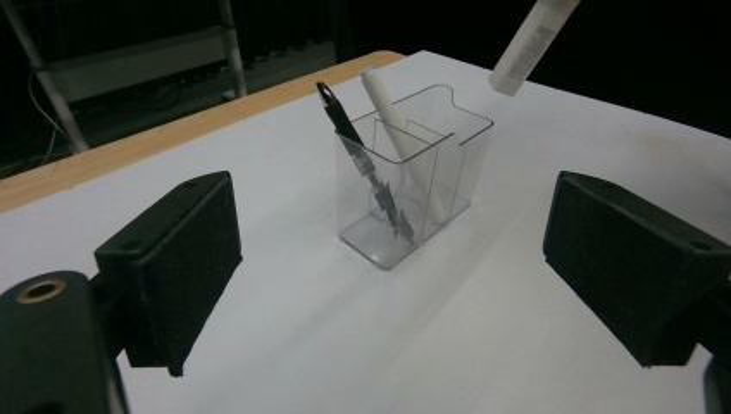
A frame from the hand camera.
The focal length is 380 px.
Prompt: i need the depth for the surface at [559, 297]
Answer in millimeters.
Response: The camera is 280 millimetres from the surface at [559, 297].

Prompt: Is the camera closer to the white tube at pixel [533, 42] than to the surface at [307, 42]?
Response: Yep.

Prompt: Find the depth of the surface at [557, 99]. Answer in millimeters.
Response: Around 550 millimetres.

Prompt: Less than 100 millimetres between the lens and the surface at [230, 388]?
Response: Nope.

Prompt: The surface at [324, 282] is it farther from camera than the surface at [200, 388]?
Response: Yep.

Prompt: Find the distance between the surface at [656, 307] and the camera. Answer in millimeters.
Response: Estimated at 68 millimetres.

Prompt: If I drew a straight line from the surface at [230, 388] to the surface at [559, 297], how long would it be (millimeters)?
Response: That's roughly 238 millimetres.

